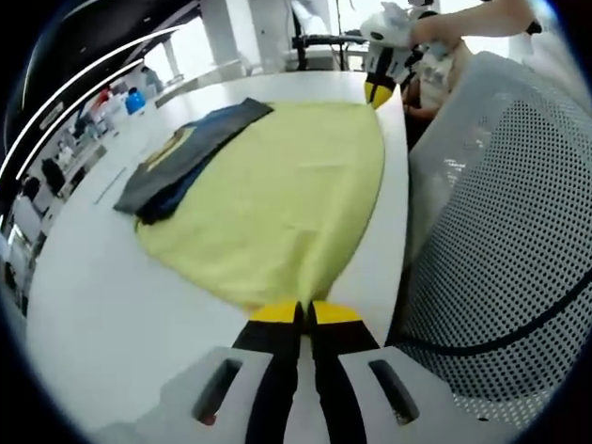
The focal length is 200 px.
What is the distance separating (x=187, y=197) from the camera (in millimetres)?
216

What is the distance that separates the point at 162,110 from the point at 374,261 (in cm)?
105.0

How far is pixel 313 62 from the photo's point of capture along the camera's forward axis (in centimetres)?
164.6

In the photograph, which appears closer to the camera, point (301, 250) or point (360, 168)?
point (301, 250)

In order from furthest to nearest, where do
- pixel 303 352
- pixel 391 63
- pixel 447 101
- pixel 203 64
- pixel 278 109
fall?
1. pixel 203 64
2. pixel 278 109
3. pixel 391 63
4. pixel 447 101
5. pixel 303 352

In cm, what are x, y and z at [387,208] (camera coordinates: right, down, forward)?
(8.0, -1.2, 16.1)

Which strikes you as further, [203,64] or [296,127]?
[203,64]

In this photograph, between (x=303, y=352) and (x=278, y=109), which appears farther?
(x=278, y=109)

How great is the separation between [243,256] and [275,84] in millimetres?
534

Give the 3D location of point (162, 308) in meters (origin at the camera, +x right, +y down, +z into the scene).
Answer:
(-0.129, 0.083, 0.147)

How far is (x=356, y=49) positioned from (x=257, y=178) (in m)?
2.186

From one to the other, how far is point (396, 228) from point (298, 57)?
0.939 meters

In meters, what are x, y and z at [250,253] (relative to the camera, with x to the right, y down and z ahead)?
(-0.037, 0.026, 0.158)

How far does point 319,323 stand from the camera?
0.088m

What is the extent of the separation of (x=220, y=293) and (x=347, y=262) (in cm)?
10.1

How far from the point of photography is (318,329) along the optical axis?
0.084m

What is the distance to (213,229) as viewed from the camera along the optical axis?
0.178 meters

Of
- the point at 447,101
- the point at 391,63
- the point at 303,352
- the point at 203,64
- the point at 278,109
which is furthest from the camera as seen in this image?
the point at 203,64

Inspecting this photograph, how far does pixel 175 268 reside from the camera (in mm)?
165

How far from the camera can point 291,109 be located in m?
0.313

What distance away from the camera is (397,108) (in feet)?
0.923

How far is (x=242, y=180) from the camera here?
0.214 meters

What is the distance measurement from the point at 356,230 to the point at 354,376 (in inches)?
4.57
